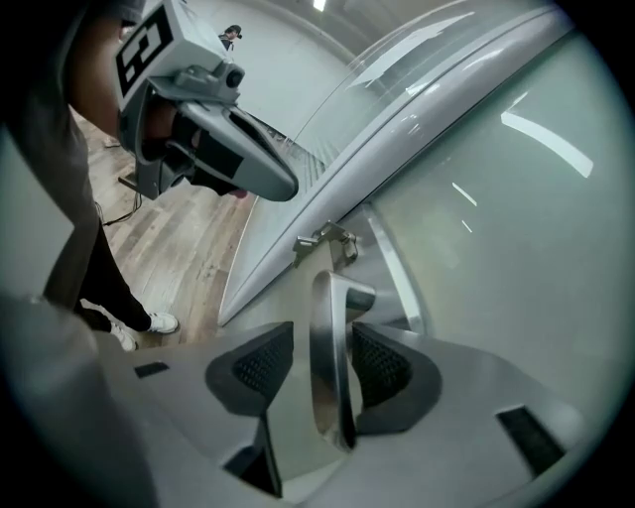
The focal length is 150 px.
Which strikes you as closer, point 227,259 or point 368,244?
point 368,244

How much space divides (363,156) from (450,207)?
0.116 m

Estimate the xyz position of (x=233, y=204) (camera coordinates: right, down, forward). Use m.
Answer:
(-0.794, -0.435, 1.281)

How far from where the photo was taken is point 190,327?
25.56 inches

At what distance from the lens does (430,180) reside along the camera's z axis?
13.3 centimetres

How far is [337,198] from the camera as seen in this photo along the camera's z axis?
0.200m

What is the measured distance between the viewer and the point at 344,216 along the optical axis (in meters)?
0.216

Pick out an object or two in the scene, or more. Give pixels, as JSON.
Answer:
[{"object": "lever", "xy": [327, 348]}]

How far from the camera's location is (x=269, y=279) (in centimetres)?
35.0

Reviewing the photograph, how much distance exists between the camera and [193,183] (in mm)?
118

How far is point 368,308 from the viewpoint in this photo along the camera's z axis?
13.9 cm

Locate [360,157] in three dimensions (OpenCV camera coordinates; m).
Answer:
(0.055, -0.118, 0.166)

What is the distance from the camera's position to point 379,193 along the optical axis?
18.8cm

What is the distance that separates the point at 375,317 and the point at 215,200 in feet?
4.918

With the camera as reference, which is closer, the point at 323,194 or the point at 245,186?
the point at 245,186

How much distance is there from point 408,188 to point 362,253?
0.097 meters

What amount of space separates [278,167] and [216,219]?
4.204ft
